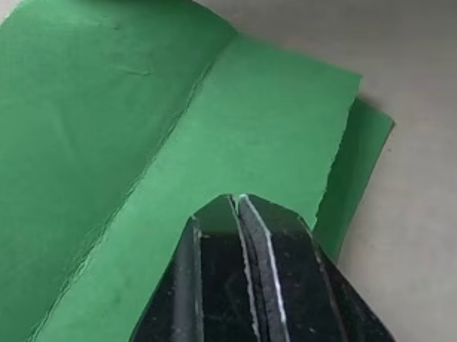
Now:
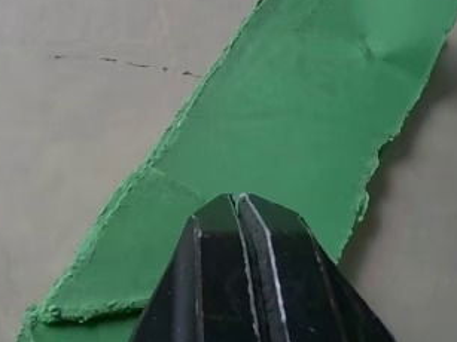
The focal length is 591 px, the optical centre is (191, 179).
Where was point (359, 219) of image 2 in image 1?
hidden
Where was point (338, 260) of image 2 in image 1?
out of view
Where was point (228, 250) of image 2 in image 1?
on the gripper
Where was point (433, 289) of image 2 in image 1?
out of view
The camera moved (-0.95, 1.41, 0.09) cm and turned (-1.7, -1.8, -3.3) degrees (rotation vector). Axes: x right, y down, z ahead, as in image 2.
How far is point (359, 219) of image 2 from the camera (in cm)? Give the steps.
Same point in image 1: hidden, so can't triangulate
Depth by eye ~ 11.3 cm
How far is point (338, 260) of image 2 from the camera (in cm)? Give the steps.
Same point in image 1: out of view, so can't triangulate
Depth by eye ~ 10.9 cm
